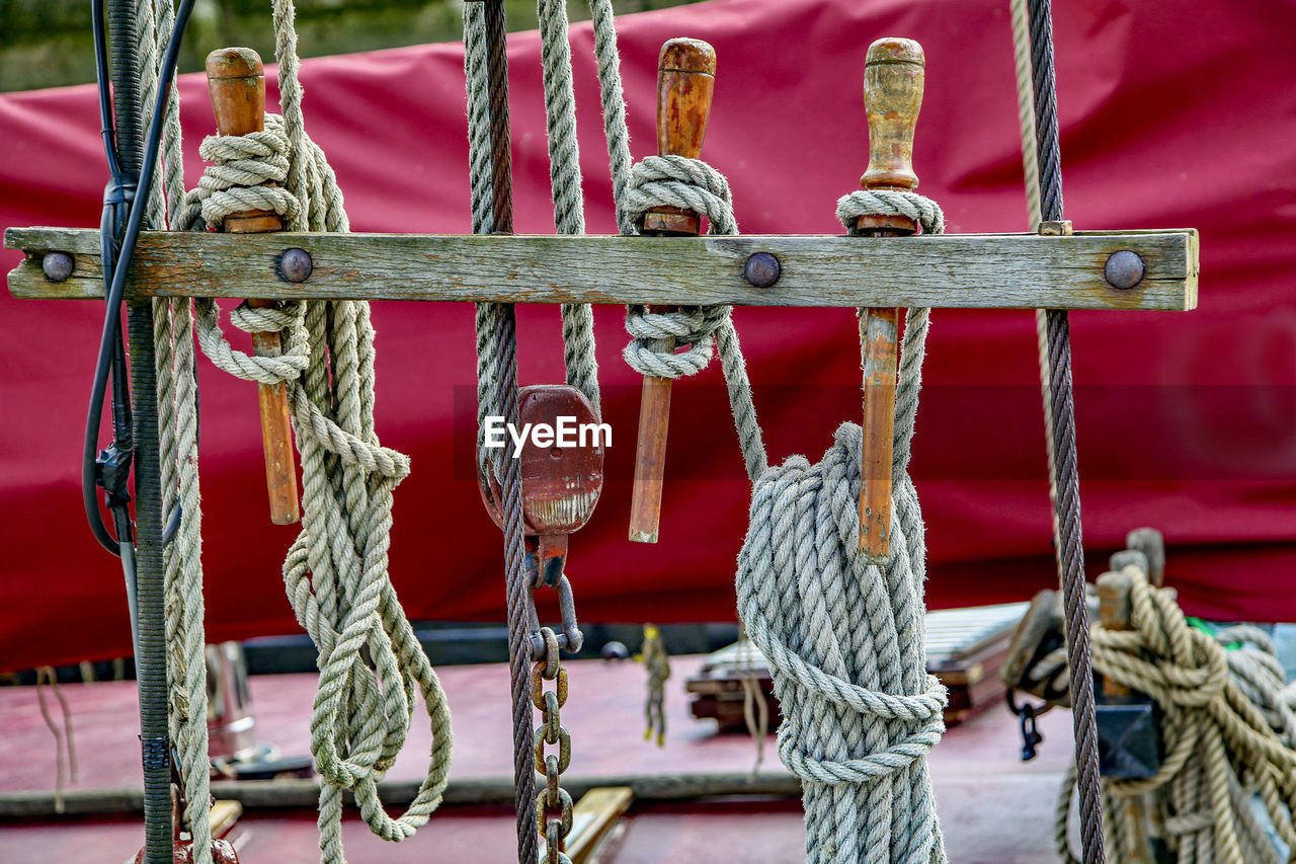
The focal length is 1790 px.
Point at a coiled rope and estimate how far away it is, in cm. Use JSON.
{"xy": [851, 622], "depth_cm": 139.1}
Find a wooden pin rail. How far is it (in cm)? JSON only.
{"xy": [632, 264], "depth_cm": 135.0}
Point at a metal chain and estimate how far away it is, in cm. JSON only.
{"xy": [552, 762], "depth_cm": 143.9}
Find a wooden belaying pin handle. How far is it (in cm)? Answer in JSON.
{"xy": [883, 326], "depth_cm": 133.6}
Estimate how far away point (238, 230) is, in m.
1.39
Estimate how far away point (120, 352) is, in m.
1.43
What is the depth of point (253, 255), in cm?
138.1
